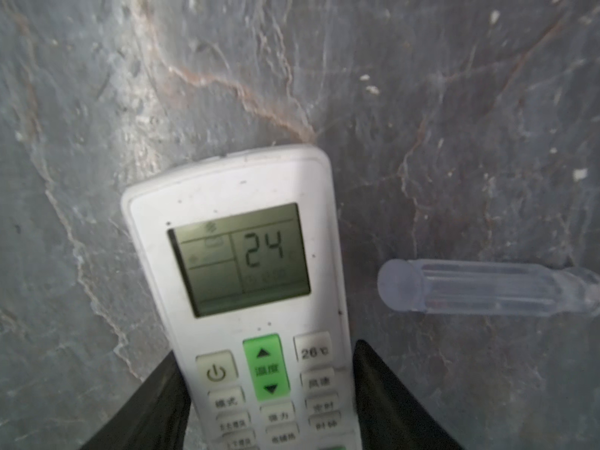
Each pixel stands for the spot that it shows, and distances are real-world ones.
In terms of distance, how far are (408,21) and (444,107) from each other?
0.03 metres

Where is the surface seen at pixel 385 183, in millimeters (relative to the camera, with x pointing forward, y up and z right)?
(86, 13, 27)

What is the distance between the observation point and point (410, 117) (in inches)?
3.16

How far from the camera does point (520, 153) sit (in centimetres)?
9.0

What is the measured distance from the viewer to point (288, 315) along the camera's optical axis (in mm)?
75

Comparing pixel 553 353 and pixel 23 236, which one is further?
pixel 553 353

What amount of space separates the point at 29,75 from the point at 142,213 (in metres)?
0.05

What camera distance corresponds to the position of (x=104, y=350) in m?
0.09

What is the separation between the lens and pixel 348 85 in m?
0.07

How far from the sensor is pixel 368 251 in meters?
0.09

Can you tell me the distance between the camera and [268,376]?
81 millimetres

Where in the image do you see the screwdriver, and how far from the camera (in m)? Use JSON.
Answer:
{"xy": [483, 288], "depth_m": 0.097}

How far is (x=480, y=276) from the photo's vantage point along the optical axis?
96 millimetres

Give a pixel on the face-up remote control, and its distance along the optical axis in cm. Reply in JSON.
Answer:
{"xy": [241, 273], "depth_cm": 6.8}

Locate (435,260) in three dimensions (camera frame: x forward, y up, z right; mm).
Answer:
(96, -12, 47)

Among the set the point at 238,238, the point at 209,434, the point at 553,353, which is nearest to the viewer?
the point at 238,238

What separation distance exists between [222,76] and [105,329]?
92 millimetres

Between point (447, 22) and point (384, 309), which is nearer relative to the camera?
point (447, 22)

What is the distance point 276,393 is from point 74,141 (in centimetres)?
9.6
